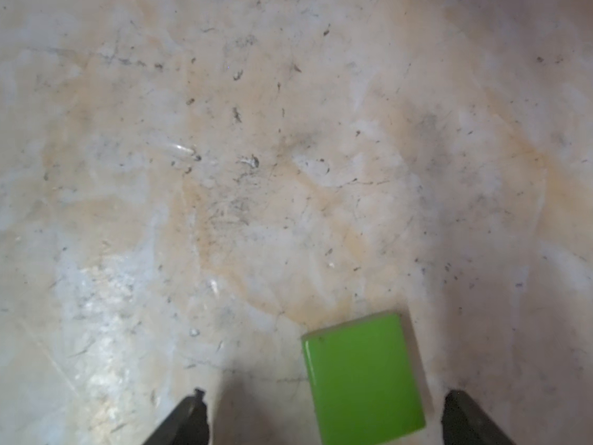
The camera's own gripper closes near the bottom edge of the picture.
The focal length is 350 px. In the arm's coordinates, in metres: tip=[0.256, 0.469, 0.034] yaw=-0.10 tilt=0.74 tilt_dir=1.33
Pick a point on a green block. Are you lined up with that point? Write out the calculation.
Green block: pixel (364, 384)
Where the gripper would land if lowered vertically: (320, 424)
Gap right in the image ≈ 0.011 m
Gap up in the image ≈ 0.009 m
Image right, in the arm's axes = (cos(yaw), sin(yaw)) = (cos(-0.10), sin(-0.10)) = (0.995, -0.100)
Image up, in the arm's axes = (-sin(yaw), cos(yaw)) = (0.100, 0.995)
Move = gap right × image right + gap up × image up = 0.011 × (0.995, -0.100) + 0.009 × (0.100, 0.995) = (0.012, 0.008) m
Target = tip + move = (0.256, 0.469) + (0.012, 0.008) = (0.268, 0.477) m
Length of the move = √(0.012² + 0.008²) = 0.014 m
Lined up (within 0.02 m)? 0.014 < 0.02, so yes
